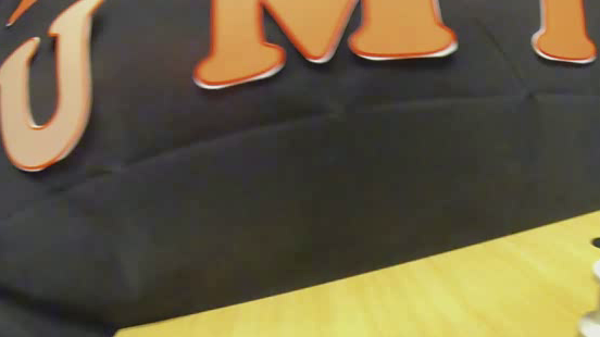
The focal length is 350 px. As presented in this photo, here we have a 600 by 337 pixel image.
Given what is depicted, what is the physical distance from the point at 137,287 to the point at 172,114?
38.0cm

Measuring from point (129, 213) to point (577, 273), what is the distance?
77.6 cm

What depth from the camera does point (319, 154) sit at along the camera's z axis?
550 millimetres

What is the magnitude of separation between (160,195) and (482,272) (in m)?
0.57

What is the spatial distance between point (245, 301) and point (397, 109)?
0.47 meters

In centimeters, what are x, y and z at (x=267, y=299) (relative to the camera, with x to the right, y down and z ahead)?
(-7.1, 26.9, 61.1)

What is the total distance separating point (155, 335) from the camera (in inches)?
23.08

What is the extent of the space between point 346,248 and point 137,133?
0.43 metres

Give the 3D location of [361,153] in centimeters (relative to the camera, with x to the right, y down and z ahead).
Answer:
(9.7, -2.7, 55.4)

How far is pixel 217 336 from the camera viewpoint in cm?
52.6

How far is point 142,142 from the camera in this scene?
54.2 centimetres

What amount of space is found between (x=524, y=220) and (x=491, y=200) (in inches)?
4.03

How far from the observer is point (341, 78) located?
1.707 feet

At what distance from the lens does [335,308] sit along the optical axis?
20.33 inches

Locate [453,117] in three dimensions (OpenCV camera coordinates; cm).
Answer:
(24.7, -10.5, 53.8)

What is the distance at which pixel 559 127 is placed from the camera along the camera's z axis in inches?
21.18

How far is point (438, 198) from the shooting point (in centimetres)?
57.4

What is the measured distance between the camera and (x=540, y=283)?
404 mm
